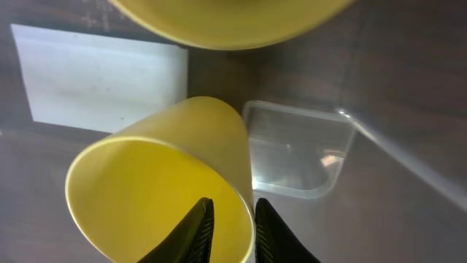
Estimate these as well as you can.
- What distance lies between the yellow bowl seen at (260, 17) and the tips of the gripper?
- I estimate 4.3 inches.
